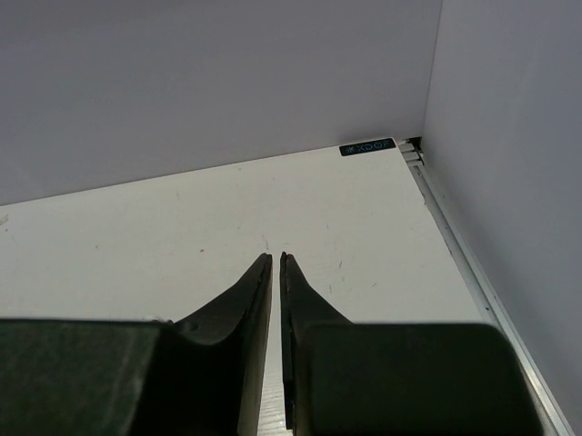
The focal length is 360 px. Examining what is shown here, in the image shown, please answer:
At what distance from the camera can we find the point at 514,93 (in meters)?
0.421

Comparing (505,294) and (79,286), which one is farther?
(79,286)

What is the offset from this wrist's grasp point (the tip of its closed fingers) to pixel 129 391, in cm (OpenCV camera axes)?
(-1.0, 0.1, -11.3)

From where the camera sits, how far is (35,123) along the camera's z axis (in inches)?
24.93

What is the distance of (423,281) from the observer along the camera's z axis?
509 millimetres

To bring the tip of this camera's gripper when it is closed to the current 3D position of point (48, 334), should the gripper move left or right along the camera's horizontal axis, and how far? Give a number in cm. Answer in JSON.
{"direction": "left", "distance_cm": 1.6}

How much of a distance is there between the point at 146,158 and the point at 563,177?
2.212 ft

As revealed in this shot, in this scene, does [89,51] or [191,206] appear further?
[191,206]

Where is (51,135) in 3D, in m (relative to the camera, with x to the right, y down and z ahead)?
(-0.445, -0.163, 0.653)

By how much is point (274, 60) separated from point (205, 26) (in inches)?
4.64

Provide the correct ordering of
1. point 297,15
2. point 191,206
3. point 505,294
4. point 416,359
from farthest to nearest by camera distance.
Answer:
point 191,206, point 297,15, point 505,294, point 416,359

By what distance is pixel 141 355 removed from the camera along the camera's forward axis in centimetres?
3.8

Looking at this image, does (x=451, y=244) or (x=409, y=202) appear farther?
(x=409, y=202)

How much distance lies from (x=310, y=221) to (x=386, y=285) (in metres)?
0.173

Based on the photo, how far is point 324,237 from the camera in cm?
58.6

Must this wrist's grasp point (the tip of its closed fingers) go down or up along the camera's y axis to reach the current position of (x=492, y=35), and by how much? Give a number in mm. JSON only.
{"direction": "up", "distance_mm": 254}

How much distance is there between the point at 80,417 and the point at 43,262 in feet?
2.450

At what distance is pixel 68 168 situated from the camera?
71.2 cm

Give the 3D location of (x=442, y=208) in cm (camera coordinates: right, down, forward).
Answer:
(26.2, -2.6, 61.4)

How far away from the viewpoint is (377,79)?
63.6 centimetres

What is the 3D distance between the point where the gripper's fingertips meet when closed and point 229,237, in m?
0.476

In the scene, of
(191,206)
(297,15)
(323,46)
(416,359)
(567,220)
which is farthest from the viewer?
(191,206)

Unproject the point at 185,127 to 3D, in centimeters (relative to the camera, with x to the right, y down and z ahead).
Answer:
(-19.9, -18.1, 67.0)

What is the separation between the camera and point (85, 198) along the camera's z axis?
0.738 metres

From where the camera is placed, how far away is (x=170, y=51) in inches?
22.24

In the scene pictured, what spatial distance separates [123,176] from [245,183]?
0.265m

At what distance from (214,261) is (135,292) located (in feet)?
0.440
